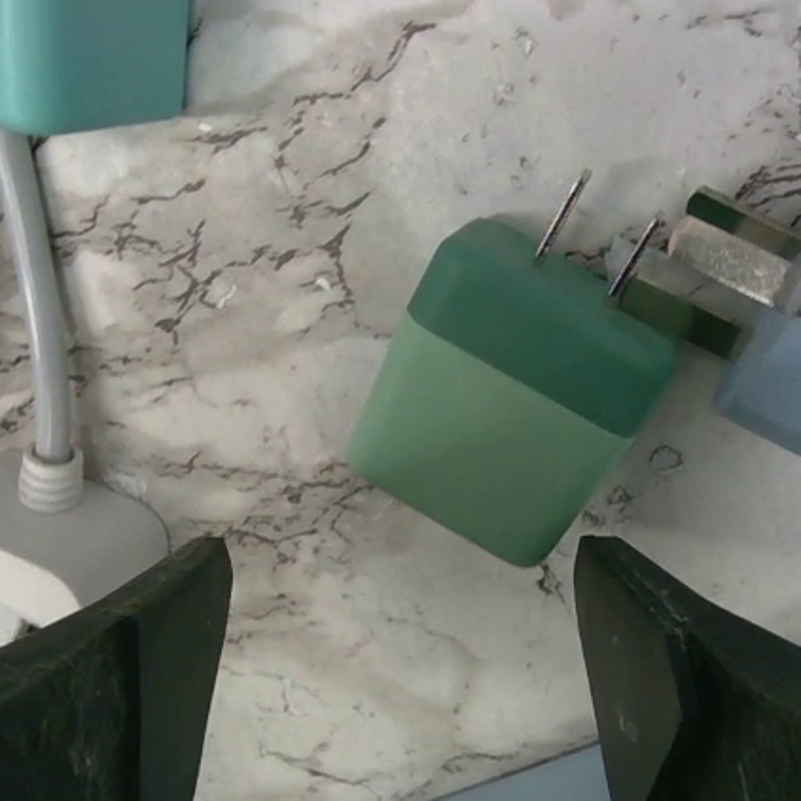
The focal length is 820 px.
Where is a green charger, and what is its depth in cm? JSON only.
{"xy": [521, 385], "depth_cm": 12.6}
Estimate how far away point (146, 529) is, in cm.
18.7
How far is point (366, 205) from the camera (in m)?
0.148
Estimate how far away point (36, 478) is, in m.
0.174
